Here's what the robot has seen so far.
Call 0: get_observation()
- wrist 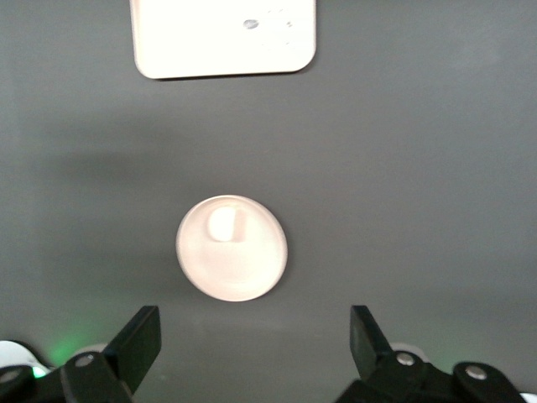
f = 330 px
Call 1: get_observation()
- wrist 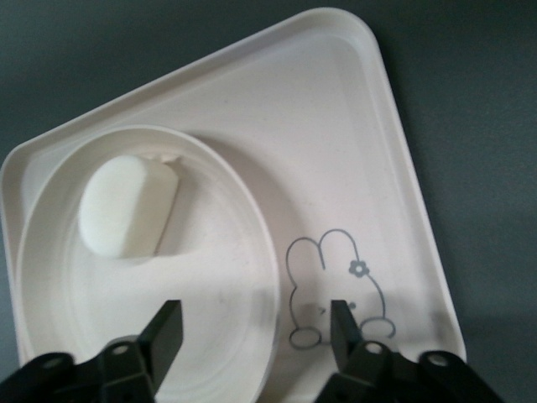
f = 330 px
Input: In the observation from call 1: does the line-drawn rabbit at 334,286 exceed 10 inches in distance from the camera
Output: no
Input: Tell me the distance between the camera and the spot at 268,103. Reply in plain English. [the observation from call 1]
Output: Relative to the camera, the spot at 268,103 sits at a depth of 7.8 inches.
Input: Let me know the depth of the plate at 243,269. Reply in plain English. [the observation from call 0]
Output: The distance from the camera to the plate at 243,269 comes out to 23.4 inches.
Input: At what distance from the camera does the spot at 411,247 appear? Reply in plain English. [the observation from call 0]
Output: Relative to the camera, the spot at 411,247 sits at a depth of 21.8 inches.
